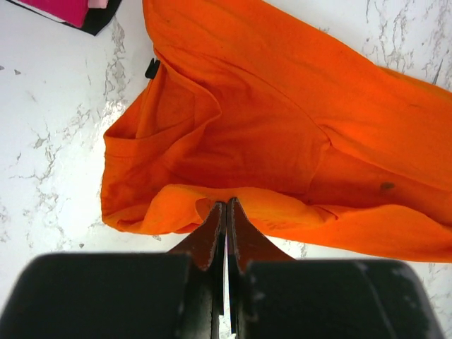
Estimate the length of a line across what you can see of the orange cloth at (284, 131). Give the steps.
Actual size ~ 22.4 cm
Opposite edges: (274, 235), (296, 19)
Apparent size = sqrt((296 - 274)**2 + (235 - 19)**2) = 217 px
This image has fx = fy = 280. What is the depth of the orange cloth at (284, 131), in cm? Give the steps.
Depth = focal length * actual size / apparent size = 280 * 22.4 / 217 = 28.9 cm
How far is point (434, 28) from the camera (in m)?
0.31
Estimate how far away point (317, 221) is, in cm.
30.7
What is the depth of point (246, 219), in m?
0.11
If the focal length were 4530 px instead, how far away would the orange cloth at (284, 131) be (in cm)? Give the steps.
Depth = focal length * actual size / apparent size = 4530 * 22.4 / 217 = 467.6 cm
